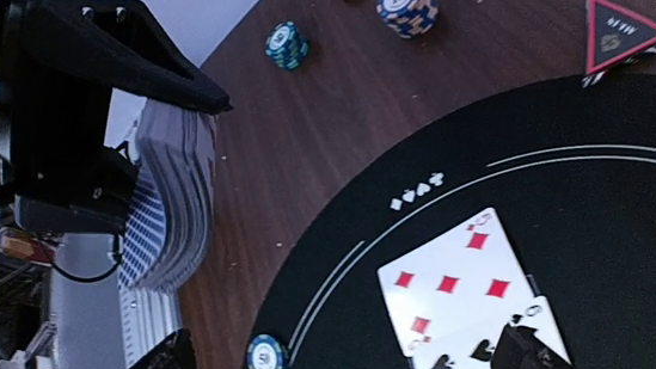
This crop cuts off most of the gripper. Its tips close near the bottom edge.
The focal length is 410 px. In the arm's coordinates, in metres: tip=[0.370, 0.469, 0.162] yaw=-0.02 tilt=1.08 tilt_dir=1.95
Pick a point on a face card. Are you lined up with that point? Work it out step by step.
Face card: pixel (464, 277)
Going straight down, the gripper lands at: (500, 346)
Error right in the picture ≈ -0.016 m
Error up in the picture ≈ 0.042 m
Picture right, in the arm's axes = (cos(yaw), sin(yaw)) = (cos(-0.02), sin(-0.02)) = (1.000, -0.020)
Picture up, in the arm's axes = (-sin(yaw), cos(yaw)) = (0.020, 1.000)
Move = error right × picture right + error up × picture up = -0.016 × (1.000, -0.020) + 0.042 × (0.020, 1.000) = (-0.015, 0.042) m
Goal = tip + move = (0.370, 0.469) + (-0.015, 0.042) = (0.355, 0.511) m
Distance to move = √((-0.015)² + 0.042²) = 0.045 m
Lined up (within 0.02 m)? 0.045 ≥ 0.02, so no
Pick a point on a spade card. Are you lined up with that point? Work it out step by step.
Spade card: pixel (451, 364)
Going straight down, the gripper lands at: (500, 346)
Error right in the picture ≈ -0.029 m
Error up in the picture ≈ -0.008 m
Picture right, in the arm's axes = (cos(yaw), sin(yaw)) = (cos(-0.02), sin(-0.02)) = (1.000, -0.020)
Picture up, in the arm's axes = (-sin(yaw), cos(yaw)) = (0.020, 1.000)
Move = error right × picture right + error up × picture up = -0.029 × (1.000, -0.020) + (-0.008) × (0.020, 1.000) = (-0.029, -0.007) m
Goal = tip + move = (0.370, 0.469) + (-0.029, -0.007) = (0.341, 0.462) m
Distance to move = √((-0.029)² + (-0.007)²) = 0.030 m
Lined up (within 0.02 m)? 0.030 ≥ 0.02, so no
